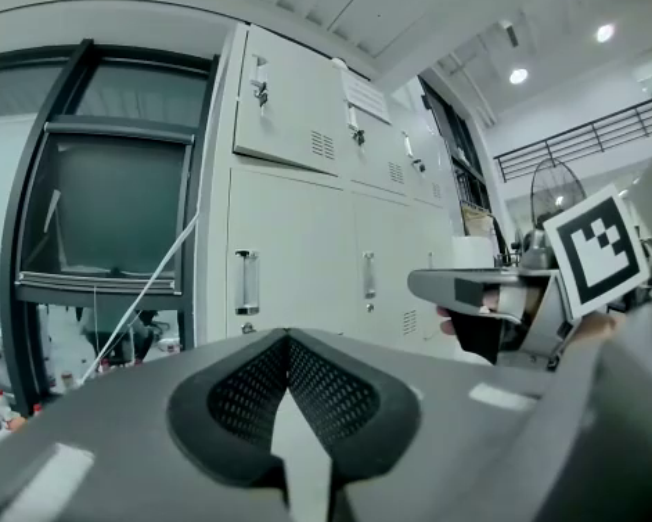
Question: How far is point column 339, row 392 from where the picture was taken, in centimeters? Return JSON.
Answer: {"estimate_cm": 7.9}

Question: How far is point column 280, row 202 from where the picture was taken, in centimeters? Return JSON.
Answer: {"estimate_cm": 37.1}

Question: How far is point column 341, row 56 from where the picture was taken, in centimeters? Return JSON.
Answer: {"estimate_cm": 115.3}

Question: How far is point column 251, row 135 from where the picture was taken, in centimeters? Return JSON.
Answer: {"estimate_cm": 32.5}

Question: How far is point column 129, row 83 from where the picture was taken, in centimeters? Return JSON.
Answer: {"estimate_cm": 65.4}

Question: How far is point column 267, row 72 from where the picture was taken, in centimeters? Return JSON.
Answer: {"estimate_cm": 35.0}

